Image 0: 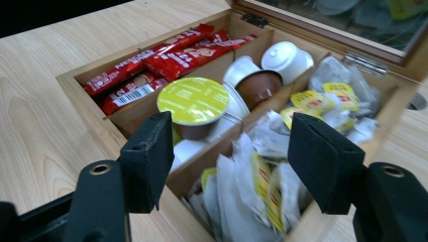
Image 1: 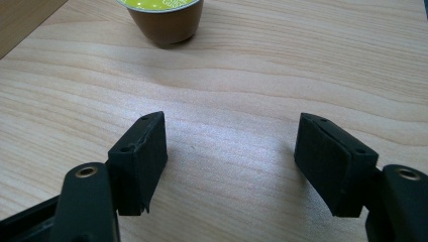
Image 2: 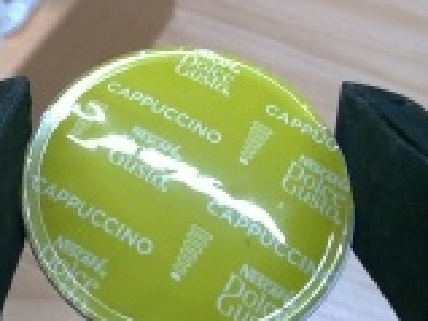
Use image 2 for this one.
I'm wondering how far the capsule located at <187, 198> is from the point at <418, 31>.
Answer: 9.9 inches.
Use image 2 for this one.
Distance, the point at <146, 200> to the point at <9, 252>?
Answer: 0.8 inches.
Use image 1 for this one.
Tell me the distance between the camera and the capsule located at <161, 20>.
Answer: 4.4 inches.
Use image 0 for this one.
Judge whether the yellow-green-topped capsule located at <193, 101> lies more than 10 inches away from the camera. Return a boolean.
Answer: False
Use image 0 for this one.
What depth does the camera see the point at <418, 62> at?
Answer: 6.8 inches.
